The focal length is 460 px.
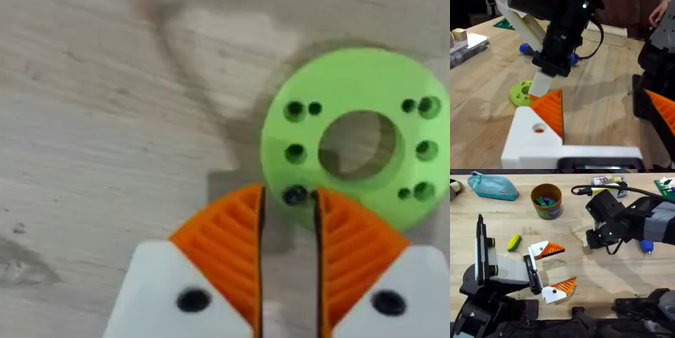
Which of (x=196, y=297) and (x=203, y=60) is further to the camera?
(x=203, y=60)

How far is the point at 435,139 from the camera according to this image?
0.20 metres

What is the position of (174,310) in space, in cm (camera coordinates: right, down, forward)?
(-1.5, 4.2, 13.8)

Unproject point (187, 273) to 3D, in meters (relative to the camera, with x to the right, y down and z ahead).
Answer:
(-0.012, 0.034, 0.152)

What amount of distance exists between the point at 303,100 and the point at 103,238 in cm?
12.6

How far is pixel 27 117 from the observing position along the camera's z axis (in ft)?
0.76

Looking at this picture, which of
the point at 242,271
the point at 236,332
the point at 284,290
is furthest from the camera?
the point at 284,290

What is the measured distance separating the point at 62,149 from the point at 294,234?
0.401ft

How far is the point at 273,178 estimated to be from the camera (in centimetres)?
19.7

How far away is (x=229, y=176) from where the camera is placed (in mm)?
228

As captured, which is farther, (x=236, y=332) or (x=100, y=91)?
(x=100, y=91)

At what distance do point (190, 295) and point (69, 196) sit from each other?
0.12 m

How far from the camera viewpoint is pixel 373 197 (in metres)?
0.21

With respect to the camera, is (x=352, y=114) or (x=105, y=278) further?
(x=105, y=278)

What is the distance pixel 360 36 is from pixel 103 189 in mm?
145

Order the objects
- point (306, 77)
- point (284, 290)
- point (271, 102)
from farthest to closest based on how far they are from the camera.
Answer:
point (284, 290)
point (271, 102)
point (306, 77)

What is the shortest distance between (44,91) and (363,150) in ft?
0.51

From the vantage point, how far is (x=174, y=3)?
20.9cm

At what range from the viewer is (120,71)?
22.0 centimetres

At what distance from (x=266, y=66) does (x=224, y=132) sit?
0.121ft

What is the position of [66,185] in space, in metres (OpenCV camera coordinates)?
(-0.078, 0.009, 0.240)

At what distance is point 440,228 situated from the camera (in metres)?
0.22

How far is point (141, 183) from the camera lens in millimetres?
234
